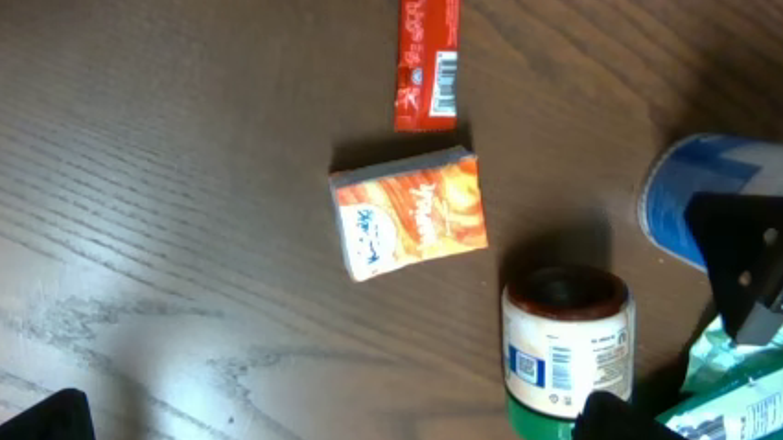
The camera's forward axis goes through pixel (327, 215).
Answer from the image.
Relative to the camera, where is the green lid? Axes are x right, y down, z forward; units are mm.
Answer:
115, 117, 321
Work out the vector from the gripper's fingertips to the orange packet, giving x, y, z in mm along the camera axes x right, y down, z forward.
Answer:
40, -40, 198
